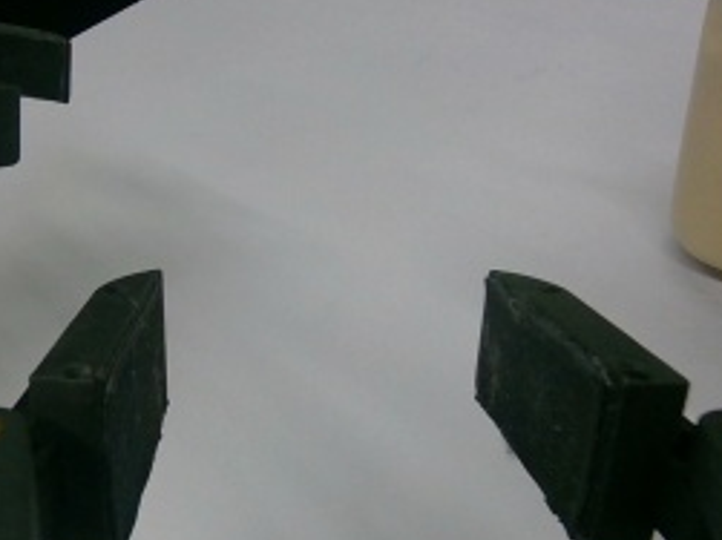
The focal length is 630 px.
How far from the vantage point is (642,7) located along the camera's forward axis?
0.354 metres

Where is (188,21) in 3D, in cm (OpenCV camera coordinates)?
(-13.8, -20.0, 48.7)

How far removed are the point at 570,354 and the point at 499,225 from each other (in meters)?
0.175

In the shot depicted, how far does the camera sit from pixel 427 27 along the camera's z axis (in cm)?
39.1

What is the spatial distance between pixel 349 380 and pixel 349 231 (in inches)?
3.06

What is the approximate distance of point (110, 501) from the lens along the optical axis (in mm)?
66

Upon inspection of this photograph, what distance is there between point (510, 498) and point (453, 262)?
0.093 metres

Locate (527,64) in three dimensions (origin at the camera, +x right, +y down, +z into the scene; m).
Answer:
(0.083, -0.105, 0.335)

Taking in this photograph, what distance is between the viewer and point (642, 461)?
0.074 metres

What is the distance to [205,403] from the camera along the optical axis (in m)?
0.211

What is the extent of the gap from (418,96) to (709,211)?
17.1 centimetres

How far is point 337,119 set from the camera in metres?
0.334

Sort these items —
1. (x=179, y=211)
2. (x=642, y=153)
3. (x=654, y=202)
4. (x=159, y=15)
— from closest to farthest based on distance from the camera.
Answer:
(x=654, y=202) → (x=642, y=153) → (x=179, y=211) → (x=159, y=15)

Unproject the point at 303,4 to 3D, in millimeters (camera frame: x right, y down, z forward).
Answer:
(-44, -197, 461)

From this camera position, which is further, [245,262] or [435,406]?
[245,262]

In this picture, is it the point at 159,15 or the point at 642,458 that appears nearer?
the point at 642,458

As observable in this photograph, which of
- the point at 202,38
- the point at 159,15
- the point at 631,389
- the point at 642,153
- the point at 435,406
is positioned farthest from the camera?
the point at 159,15

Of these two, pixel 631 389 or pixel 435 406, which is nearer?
pixel 631 389

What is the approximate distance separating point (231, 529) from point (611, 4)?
336 mm

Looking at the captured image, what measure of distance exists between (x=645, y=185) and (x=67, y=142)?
0.322 metres

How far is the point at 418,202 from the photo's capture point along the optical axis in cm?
27.0

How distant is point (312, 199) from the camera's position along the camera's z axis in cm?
28.6

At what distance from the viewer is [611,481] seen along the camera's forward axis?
0.245 feet
